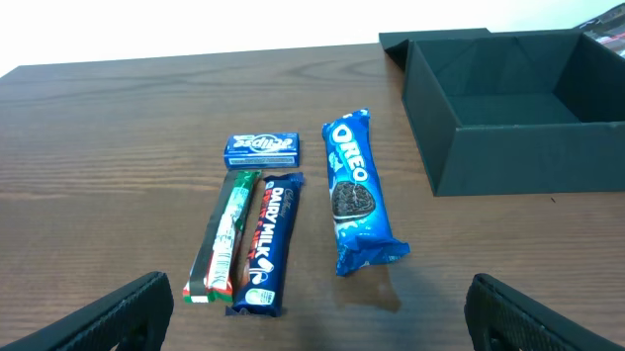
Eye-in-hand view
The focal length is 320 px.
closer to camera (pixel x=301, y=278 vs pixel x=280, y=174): pixel x=301, y=278
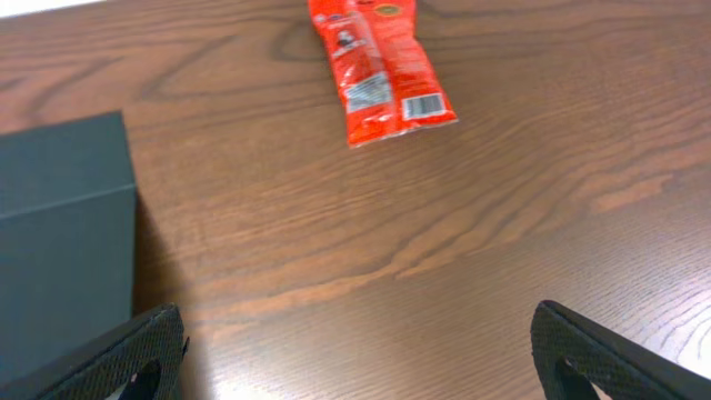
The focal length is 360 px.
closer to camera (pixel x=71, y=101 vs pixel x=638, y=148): pixel x=71, y=101
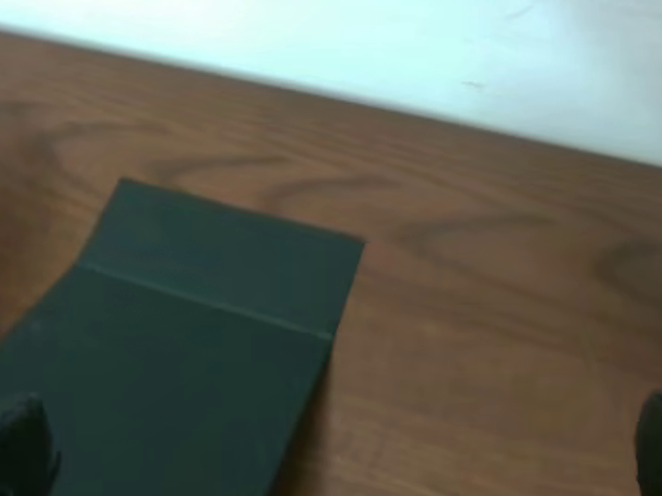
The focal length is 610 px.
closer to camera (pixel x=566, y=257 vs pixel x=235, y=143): pixel x=566, y=257
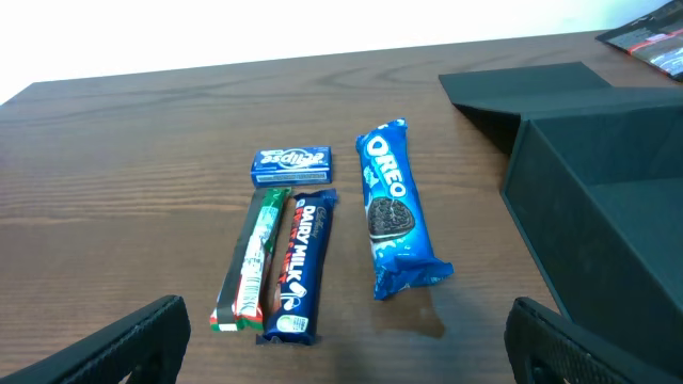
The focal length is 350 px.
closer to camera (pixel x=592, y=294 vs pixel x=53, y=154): pixel x=592, y=294
